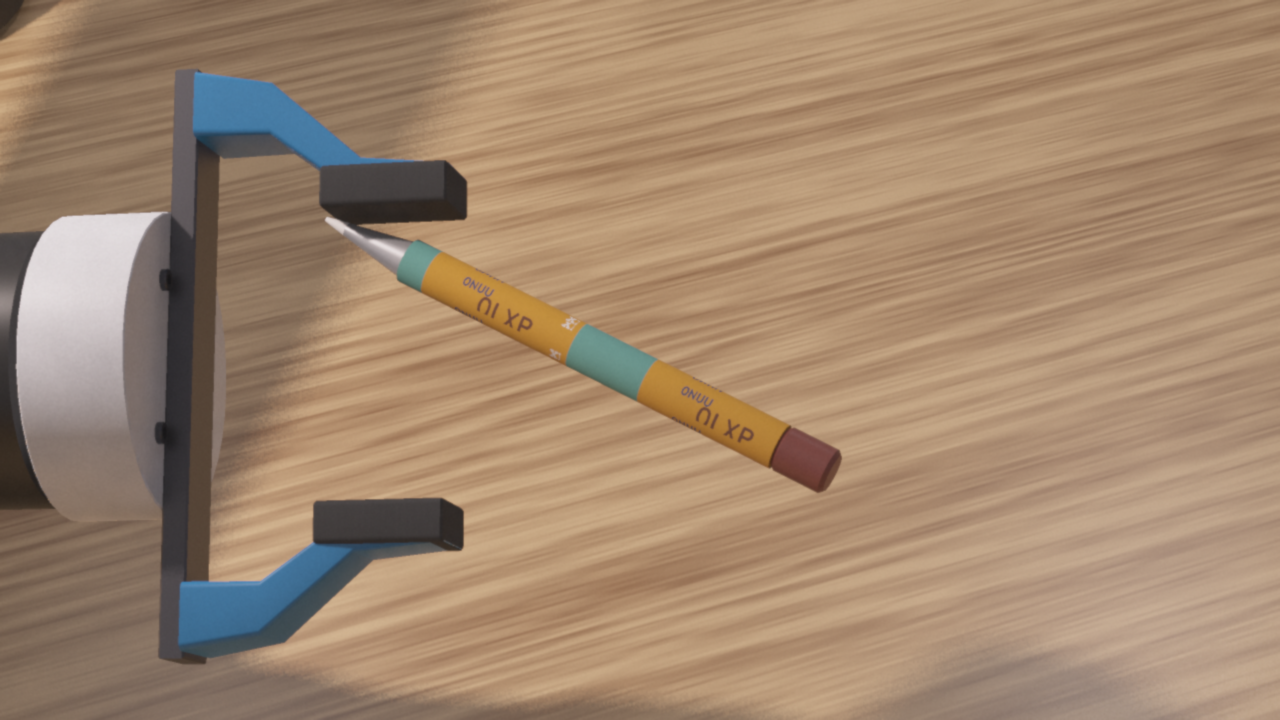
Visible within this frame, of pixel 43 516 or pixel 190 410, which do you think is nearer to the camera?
pixel 190 410

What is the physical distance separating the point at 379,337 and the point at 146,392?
239 mm

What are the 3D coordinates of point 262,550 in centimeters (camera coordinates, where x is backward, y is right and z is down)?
(-80.8, -10.1, 5.1)

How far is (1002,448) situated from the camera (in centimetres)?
83.9

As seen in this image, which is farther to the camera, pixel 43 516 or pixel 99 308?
pixel 43 516

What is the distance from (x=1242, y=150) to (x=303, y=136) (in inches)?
15.71

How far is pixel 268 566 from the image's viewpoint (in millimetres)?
803

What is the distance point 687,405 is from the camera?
640 millimetres

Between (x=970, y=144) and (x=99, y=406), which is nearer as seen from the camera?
(x=99, y=406)

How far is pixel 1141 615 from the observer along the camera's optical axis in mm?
783

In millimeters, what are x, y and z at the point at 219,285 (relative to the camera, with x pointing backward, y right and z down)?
(-906, -127, -22)

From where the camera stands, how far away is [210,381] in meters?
0.671

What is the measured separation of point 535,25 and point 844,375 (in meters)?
0.220

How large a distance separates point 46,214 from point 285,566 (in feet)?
1.066

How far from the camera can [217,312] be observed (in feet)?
2.285

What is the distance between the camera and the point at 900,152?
960mm

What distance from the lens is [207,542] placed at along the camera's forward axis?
2.183 feet
